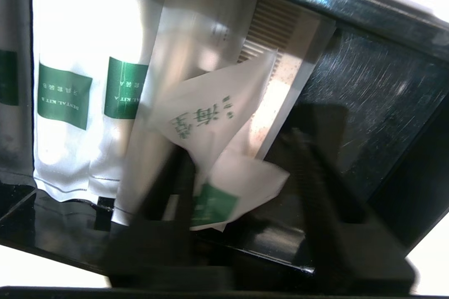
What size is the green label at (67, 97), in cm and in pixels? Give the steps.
Physical span ~ 2.5 cm
Edges: (38, 90), (88, 103)
Span in pixels = sqrt((88 - 38)**2 + (103 - 90)**2) = 52 px
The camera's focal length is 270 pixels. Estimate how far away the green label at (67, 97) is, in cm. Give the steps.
Depth = focal length * physical span / span in pixels = 270 * 2.5 / 52 = 13.0 cm
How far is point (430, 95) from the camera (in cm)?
12.7
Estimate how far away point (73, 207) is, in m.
0.172
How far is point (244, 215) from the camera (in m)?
0.171
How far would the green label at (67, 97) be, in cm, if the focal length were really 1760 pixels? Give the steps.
Depth = focal length * physical span / span in pixels = 1760 * 2.5 / 52 = 84.6 cm
